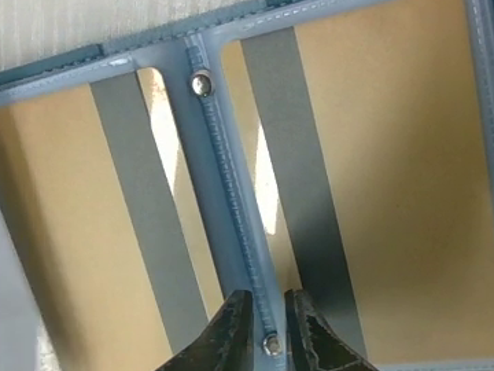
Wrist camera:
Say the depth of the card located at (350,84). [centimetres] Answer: It's about 13.0 cm away.
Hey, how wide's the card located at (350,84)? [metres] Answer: Something like 0.053 m.
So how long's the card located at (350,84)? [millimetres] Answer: Around 85 mm, longest side.
